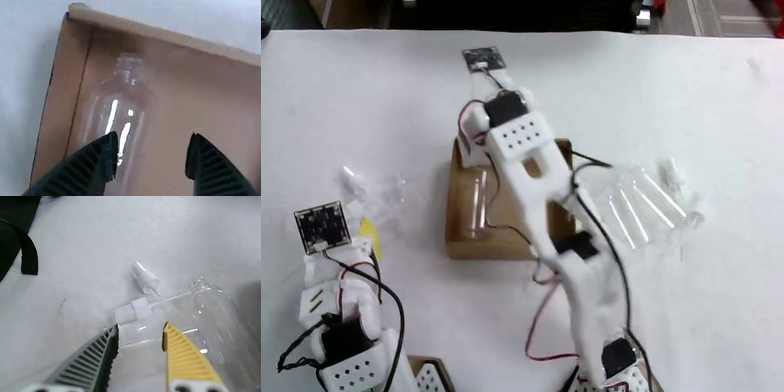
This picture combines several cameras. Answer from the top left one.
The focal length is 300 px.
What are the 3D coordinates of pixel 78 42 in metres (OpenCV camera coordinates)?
(-0.030, -0.033, 0.177)

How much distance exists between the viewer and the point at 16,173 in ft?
0.70

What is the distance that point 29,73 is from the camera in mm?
202

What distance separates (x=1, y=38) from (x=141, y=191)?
0.14 meters

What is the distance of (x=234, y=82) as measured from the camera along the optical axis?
18.9 centimetres

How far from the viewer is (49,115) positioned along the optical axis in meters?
0.17

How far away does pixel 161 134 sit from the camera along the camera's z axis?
0.661 ft

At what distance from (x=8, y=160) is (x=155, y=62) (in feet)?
0.41

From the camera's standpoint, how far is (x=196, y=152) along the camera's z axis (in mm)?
120

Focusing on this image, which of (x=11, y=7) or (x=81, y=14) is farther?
(x=11, y=7)

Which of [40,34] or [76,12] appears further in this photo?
[40,34]

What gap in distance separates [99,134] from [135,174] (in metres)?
0.04

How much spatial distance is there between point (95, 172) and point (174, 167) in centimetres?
10.3

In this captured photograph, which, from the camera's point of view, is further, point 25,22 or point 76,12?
point 25,22

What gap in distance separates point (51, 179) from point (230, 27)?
5.54 inches

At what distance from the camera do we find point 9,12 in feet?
0.66

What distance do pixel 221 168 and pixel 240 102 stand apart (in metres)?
0.09

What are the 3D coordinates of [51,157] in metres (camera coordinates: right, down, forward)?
(-0.049, 0.037, 0.184)

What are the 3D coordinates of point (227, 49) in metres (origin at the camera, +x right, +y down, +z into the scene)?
(0.042, -0.021, 0.130)

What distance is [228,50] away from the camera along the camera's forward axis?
0.13 m

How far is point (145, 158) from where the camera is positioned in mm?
206
